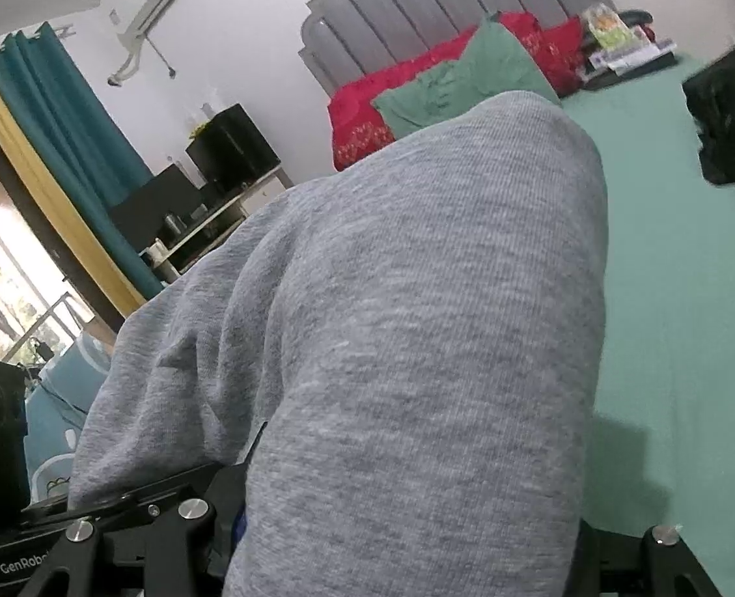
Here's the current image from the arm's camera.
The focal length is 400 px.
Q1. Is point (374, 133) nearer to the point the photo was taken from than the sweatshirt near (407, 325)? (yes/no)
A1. no

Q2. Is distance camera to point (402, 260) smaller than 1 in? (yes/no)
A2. no

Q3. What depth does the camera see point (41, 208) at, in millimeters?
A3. Its depth is about 1387 mm.

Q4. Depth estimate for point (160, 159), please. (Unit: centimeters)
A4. Roughly 214.0 cm.

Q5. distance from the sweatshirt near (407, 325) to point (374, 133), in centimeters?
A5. Best guess: 158.8 cm.

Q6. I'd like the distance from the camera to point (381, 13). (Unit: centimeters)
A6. 155.4 cm.

